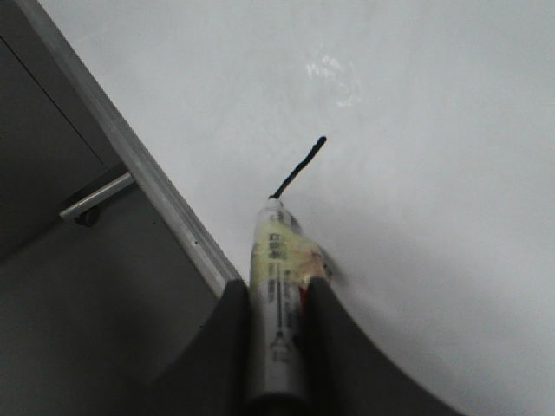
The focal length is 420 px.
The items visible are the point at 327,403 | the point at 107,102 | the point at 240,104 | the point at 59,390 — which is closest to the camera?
the point at 327,403

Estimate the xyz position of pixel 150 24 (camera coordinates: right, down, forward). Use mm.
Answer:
(-79, -106, 260)

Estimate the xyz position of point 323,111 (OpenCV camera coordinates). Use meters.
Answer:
(0.019, -0.038, 0.185)

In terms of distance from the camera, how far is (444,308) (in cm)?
15.9

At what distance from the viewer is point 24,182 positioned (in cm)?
108.3

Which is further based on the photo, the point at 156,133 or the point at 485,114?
the point at 156,133

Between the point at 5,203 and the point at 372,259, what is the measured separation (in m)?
1.185

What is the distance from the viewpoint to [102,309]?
1.138 m

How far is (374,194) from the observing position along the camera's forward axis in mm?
173

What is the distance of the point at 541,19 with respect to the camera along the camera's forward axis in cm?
13.5

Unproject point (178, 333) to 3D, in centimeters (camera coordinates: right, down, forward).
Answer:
(-26.2, 34.3, 108.9)

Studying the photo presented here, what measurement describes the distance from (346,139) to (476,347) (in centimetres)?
9.3

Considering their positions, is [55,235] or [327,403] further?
[55,235]

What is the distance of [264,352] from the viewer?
9.2 cm

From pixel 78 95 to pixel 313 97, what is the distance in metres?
0.203

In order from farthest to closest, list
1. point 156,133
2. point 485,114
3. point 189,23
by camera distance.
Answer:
point 156,133 > point 189,23 > point 485,114

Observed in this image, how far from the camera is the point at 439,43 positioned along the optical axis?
15.4 cm

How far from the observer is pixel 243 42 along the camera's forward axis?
0.697 feet

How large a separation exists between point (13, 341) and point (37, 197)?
380 mm

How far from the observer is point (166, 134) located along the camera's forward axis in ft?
0.830

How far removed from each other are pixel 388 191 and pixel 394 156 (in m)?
0.014

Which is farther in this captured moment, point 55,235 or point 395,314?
point 55,235

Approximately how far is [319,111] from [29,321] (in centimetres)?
122.9
